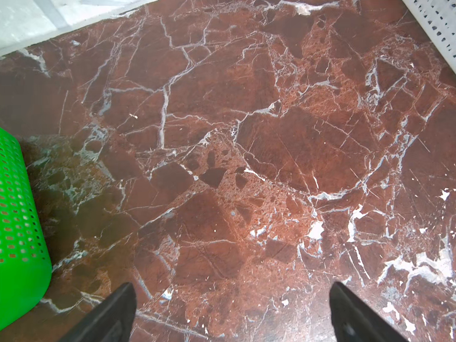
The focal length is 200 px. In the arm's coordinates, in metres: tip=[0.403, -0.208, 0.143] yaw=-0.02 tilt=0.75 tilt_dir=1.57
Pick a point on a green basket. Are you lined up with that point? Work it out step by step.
Green basket: pixel (7, 262)
Where the gripper would land, going straight down: (232, 265)
Error right in the image ≈ -0.180 m
Error up in the image ≈ 0.008 m
Image right, in the arm's axes = (cos(yaw), sin(yaw)) = (cos(-0.02), sin(-0.02)) = (1.000, -0.020)
Image up, in the arm's axes = (-sin(yaw), cos(yaw)) = (0.020, 1.000)
Move = error right * image right + error up * image up = -0.180 * (1.000, -0.020) + 0.008 * (0.020, 1.000) = (-0.180, 0.012) m
Target = tip + move = (0.403, -0.208) + (-0.180, 0.012) = (0.223, -0.196) m
Length of the move = sqrt((-0.180)^2 + 0.012^2) = 0.180 m
Lined up (within 0.02 m)? 0.180 >= 0.02, so no
